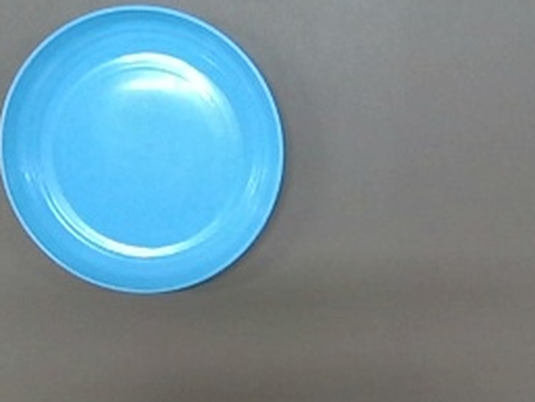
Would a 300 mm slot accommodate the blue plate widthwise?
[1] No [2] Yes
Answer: [2]
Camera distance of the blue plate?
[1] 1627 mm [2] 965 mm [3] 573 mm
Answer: [3]
